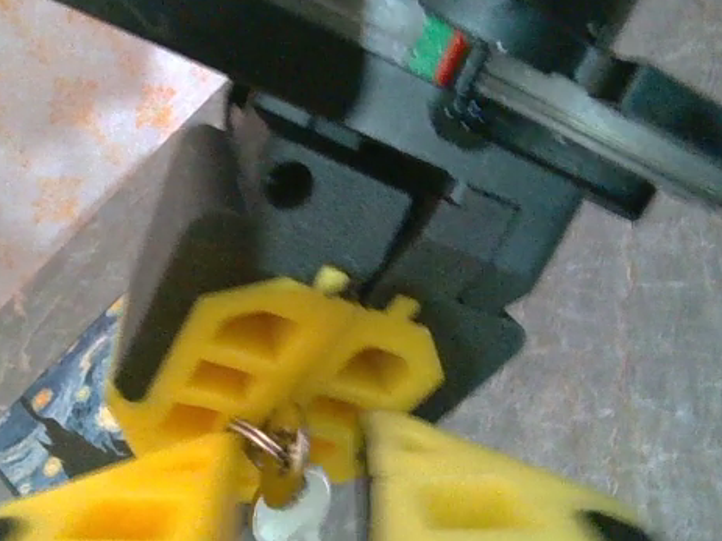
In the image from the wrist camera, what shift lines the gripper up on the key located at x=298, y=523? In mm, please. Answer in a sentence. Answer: Translate 0 mm to the right and 24 mm down.
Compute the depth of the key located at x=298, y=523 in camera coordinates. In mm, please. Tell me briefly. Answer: 109 mm, roughly.
